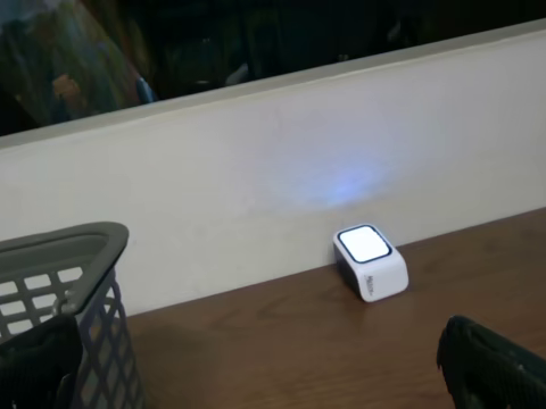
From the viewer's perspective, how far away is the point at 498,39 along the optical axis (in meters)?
0.684

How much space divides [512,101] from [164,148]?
660mm

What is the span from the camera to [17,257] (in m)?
0.351

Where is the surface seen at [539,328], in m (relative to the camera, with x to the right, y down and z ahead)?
(0.355, 0.166, 0.503)

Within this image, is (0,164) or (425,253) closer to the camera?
(0,164)

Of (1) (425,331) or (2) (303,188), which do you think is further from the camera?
(2) (303,188)

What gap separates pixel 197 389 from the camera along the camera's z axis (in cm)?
50.0

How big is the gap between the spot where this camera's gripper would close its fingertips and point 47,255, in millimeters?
338

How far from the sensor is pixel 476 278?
24.60 inches

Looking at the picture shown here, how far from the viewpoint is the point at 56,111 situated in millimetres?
618

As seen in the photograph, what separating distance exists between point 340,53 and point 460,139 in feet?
0.927

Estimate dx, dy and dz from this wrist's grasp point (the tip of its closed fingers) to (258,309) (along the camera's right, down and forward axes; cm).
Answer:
(-2.1, 15.0, 55.1)

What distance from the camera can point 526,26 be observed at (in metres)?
0.701

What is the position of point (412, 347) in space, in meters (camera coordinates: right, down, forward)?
(0.189, 0.195, 0.509)

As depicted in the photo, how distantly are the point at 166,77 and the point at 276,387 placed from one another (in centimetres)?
52.4

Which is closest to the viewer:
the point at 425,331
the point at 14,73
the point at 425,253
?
the point at 425,331

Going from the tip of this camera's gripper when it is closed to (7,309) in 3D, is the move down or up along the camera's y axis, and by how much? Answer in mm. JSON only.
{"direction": "down", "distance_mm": 76}

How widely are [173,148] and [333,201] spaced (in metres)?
0.311

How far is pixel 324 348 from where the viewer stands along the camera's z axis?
53.3cm

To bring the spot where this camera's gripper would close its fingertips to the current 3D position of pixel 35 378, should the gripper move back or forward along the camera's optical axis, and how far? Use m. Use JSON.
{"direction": "back", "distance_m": 0.019}

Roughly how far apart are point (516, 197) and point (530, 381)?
2.821 ft

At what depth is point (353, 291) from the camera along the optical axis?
647 mm

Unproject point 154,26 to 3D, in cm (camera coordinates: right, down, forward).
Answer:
(-20.1, -30.0, 61.1)

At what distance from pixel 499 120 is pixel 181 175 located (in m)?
0.615

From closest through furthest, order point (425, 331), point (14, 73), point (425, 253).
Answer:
point (425, 331)
point (14, 73)
point (425, 253)

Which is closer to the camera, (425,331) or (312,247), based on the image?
(425,331)

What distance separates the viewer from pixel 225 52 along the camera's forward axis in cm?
64.6
